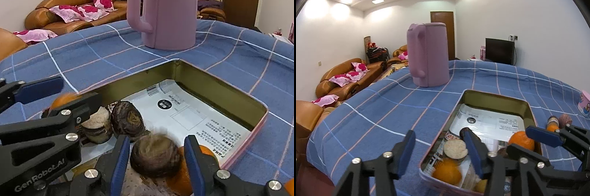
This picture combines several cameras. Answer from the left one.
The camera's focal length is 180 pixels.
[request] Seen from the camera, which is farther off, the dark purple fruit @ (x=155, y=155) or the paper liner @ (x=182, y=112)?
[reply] The paper liner.
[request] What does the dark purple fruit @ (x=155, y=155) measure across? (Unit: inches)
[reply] 1.3 in.
